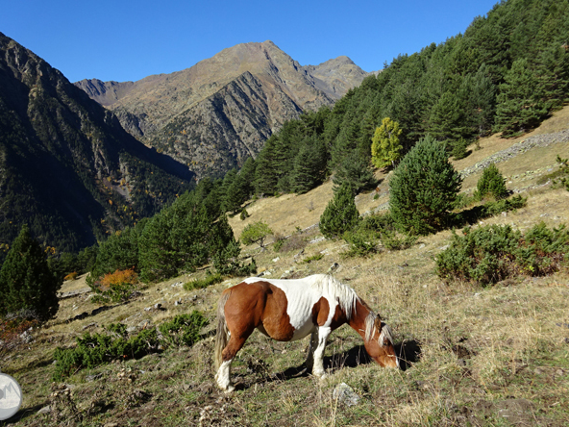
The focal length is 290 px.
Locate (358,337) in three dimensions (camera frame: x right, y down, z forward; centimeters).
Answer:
(180, 297, 688)

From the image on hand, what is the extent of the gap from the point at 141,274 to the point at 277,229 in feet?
65.3

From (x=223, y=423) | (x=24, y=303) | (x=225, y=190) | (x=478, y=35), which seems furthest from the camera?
(x=225, y=190)

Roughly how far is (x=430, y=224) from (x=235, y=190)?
56.9 m

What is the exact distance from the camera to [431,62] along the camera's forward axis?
6390 cm

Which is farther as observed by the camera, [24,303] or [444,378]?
[24,303]

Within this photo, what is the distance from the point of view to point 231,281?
58.8ft

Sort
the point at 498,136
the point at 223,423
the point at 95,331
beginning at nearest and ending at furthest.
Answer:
the point at 223,423 → the point at 95,331 → the point at 498,136

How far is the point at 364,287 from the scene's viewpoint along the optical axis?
1003cm

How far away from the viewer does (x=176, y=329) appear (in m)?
8.53

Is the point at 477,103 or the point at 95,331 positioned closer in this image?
the point at 95,331

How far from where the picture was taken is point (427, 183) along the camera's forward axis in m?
14.9

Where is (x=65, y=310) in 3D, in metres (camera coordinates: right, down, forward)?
(-21.53, 9.52, 28.37)

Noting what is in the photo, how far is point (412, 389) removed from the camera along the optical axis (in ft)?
13.9

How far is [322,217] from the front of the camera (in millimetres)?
24149

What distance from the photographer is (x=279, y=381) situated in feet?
17.3

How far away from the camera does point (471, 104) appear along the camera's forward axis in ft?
142

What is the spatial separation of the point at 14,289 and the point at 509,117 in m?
55.6

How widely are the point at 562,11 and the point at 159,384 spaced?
7490cm

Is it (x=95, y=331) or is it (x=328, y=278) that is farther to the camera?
(x=95, y=331)

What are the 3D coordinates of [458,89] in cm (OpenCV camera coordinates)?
(2695, -1906, 4403)

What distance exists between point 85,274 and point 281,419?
3265 inches

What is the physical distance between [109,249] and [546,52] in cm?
7279
